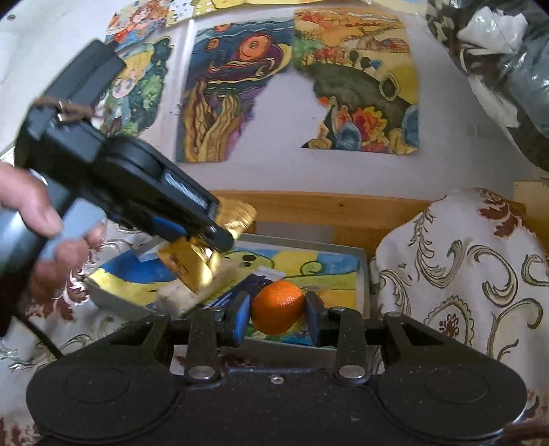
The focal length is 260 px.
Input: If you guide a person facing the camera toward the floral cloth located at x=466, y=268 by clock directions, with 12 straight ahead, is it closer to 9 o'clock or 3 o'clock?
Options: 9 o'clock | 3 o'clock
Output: 9 o'clock
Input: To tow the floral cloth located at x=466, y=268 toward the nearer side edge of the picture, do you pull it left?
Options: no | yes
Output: no
